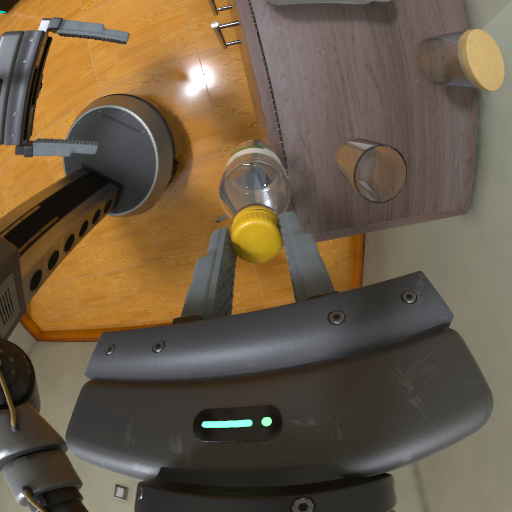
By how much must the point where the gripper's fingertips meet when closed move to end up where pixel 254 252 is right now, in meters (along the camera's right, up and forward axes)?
(-0.001, -0.012, -0.007)

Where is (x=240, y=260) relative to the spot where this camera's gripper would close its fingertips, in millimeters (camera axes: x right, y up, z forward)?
(-90, -40, 1254)

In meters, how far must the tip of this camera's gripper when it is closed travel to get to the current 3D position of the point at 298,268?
0.059

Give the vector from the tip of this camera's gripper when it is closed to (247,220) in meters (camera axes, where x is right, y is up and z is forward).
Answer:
(-0.005, 0.006, -0.017)

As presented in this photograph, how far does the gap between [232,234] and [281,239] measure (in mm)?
28

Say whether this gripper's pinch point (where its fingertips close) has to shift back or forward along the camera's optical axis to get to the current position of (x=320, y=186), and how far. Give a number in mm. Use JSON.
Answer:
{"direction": "forward", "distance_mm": 221}

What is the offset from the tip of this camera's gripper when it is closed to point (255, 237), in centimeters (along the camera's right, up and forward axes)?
(-0.1, -0.3, -1.3)

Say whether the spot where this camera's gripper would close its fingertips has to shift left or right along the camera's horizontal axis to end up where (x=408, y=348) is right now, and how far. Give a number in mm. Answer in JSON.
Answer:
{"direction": "right", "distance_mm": 33}

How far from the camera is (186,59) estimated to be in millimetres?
797

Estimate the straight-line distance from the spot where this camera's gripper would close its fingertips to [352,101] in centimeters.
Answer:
29.4

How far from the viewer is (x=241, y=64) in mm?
828

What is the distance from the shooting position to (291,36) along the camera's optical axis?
24.0cm

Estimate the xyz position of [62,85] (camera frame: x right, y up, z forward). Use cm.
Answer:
(-99.7, 87.9, 75.9)

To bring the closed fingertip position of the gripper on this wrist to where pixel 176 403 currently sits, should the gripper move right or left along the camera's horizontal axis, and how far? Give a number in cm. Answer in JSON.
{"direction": "left", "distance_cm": 1.9}

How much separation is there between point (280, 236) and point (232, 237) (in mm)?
27

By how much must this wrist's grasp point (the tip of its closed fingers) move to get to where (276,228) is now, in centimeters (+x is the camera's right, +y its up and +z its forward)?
(1.1, 0.2, -1.5)

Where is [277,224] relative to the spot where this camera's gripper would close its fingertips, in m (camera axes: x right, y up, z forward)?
(0.012, 0.004, -0.011)

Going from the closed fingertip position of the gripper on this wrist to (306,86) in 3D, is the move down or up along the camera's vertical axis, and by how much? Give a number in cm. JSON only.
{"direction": "up", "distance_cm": 22.6}

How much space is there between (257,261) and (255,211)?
0.099 ft

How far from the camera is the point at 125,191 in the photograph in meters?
0.885
